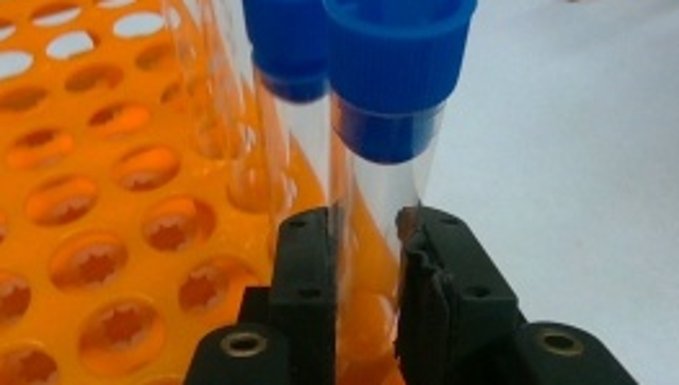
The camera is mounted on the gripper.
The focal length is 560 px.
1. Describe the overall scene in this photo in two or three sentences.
A black two-fingered gripper is positioned around a clear tube with a blue cap. Another blue-capped tube stands just behind it, beside an orange rack full of round holes. The surface on the right is plain and pale.
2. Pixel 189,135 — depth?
15.5 centimetres
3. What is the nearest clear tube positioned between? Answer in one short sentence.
It is between the two black gripper fingers.
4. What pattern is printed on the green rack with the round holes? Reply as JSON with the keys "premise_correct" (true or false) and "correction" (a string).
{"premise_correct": false, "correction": "The rack with the round holes is orange, not green, and no printed pattern is visible on it."}
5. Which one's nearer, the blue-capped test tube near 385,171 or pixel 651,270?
the blue-capped test tube near 385,171
